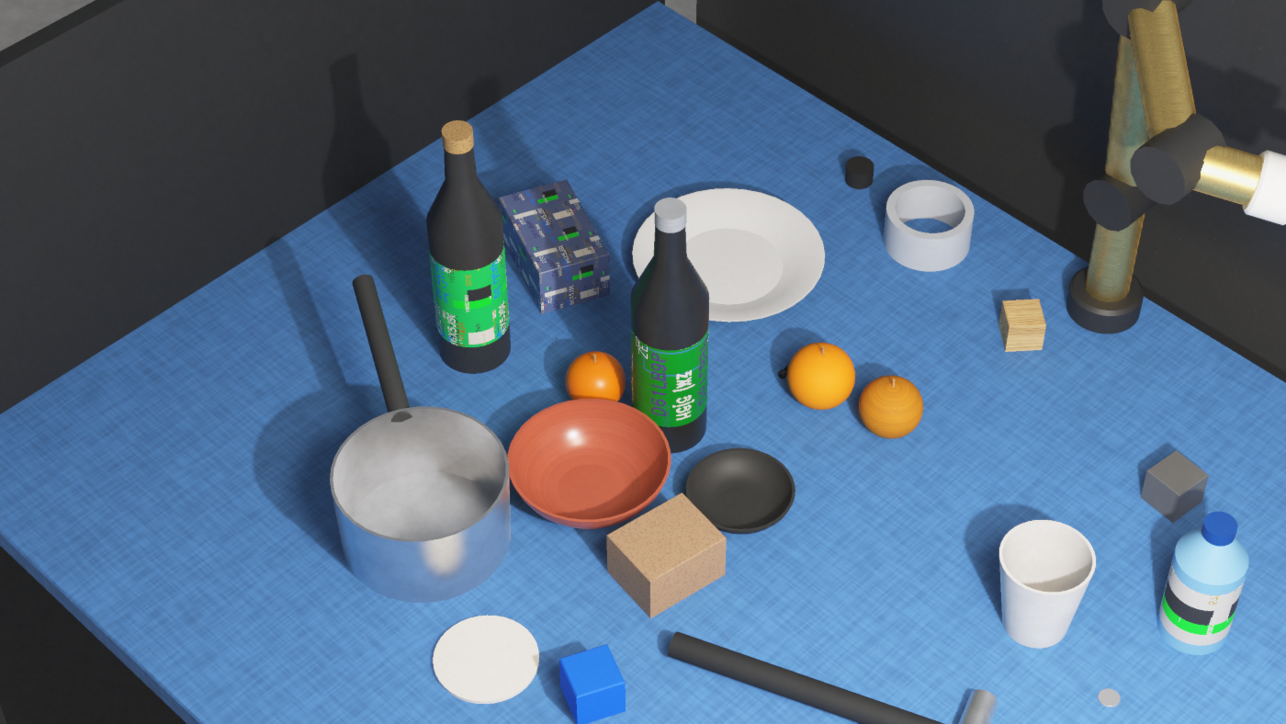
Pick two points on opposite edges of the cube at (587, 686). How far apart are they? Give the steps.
True size ~ 5.4 cm
Endpoints: (564, 694), (621, 676)
Size in the image = sqrt((621 - 564)**2 + (694 - 676)**2) = 60 px
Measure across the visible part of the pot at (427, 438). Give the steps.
True size ~ 14.6 cm
Endpoints: (347, 438), (498, 438)
Size in the image = 498 - 347 = 151 px
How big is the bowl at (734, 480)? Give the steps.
True size ~ 9.7 cm
Endpoints: (709, 455), (776, 522)
Size in the image = sqrt((776 - 709)**2 + (522 - 455)**2) = 95 px
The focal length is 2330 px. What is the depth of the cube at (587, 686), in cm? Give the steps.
Distance = focal length * true size / size in the image = 2330 * 5.4 / 60 = 209.7 cm
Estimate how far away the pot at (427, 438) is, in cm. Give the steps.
Distance = focal length * true size / size in the image = 2330 * 14.6 / 151 = 225.3 cm
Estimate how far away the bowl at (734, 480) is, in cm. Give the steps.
Distance = focal length * true size / size in the image = 2330 * 9.7 / 95 = 237.9 cm
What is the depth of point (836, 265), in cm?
253.8
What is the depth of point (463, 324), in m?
2.38
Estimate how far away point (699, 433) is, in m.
2.35
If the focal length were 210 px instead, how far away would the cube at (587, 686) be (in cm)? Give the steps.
Distance = focal length * true size / size in the image = 210 * 5.4 / 60 = 18.9 cm
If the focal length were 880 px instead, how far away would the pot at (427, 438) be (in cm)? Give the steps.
Distance = focal length * true size / size in the image = 880 * 14.6 / 151 = 85.1 cm
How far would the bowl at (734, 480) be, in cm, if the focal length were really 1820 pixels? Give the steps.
Distance = focal length * true size / size in the image = 1820 * 9.7 / 95 = 185.8 cm
